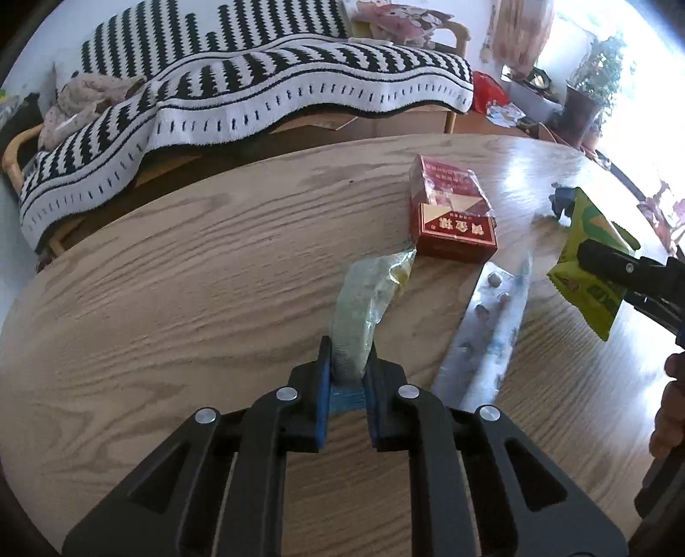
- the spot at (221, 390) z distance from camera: 0.120 meters
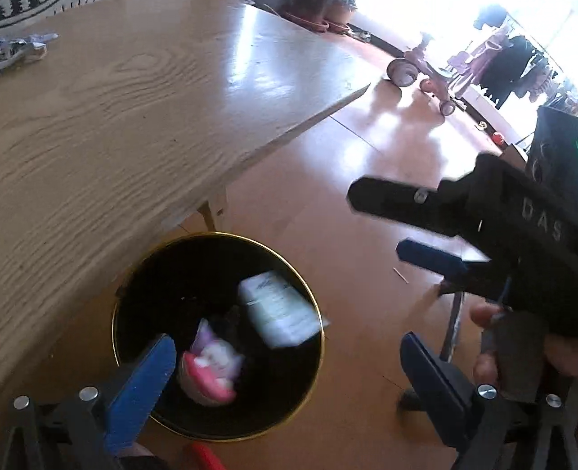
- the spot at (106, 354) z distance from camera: 0.440 meters
